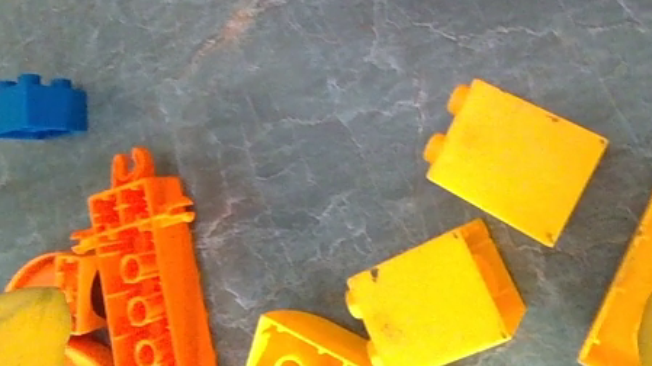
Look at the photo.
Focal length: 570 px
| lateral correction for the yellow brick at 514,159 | 4.3 centimetres to the right |
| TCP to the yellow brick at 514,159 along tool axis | 6.2 centimetres |
